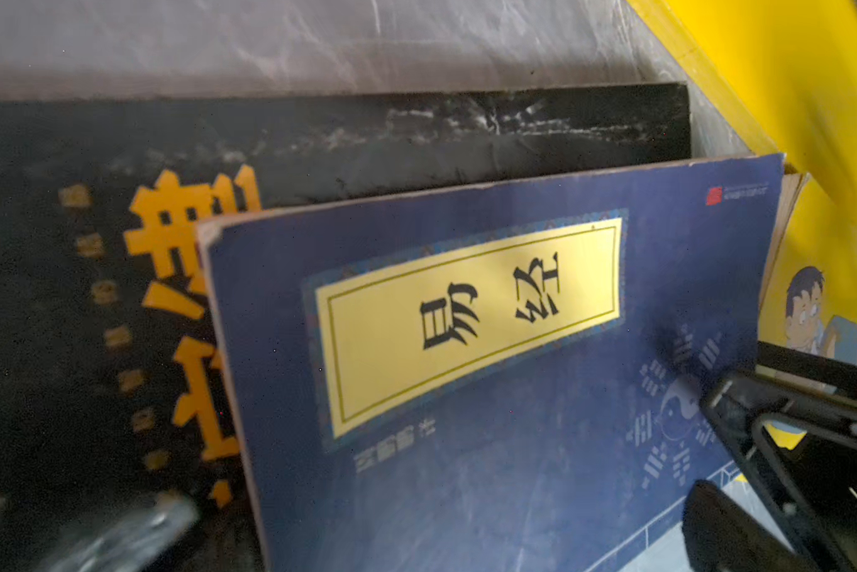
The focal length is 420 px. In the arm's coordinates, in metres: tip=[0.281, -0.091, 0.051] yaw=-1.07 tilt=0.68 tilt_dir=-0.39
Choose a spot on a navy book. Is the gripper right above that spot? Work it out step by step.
Navy book: at (480, 469)
Spot straight below the gripper: (448, 481)
Offset right in the image: about 0.009 m
Offset up in the image: about 0.000 m
Image right, in the arm's axes = (cos(yaw), sin(yaw)) = (cos(-1.07), sin(-1.07)) = (0.480, -0.877)
Image up, in the arm's axes = (-sin(yaw), cos(yaw)) = (0.877, 0.480)
Move = offset right * image right + offset up * image up = 0.009 * (0.480, -0.877) + 0.000 * (0.877, 0.480) = (0.004, -0.008) m
Target = tip + move = (0.281, -0.091) + (0.004, -0.008) = (0.285, -0.099) m
Distance to move = sqrt(0.004^2 + (-0.008)^2) = 0.009 m
Lined up (within 0.02 m)? 0.009 < 0.02, so yes
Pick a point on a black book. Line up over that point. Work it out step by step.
Black book: at (10, 299)
Spot straight below the gripper: (448, 481)
Offset right in the image: about -0.077 m
Offset up in the image: about 0.048 m
Image right, in the arm's axes = (cos(yaw), sin(yaw)) = (cos(-1.07), sin(-1.07)) = (0.480, -0.877)
Image up, in the arm's axes = (-sin(yaw), cos(yaw)) = (0.877, 0.480)
Move = offset right * image right + offset up * image up = -0.077 * (0.480, -0.877) + 0.048 * (0.877, 0.480) = (0.005, 0.091) m
Target = tip + move = (0.281, -0.091) + (0.005, 0.091) = (0.286, 0.000) m
Distance to move = sqrt(0.005^2 + 0.091^2) = 0.091 m
Lined up already (within 0.02 m)? 0.091 >= 0.02, so no
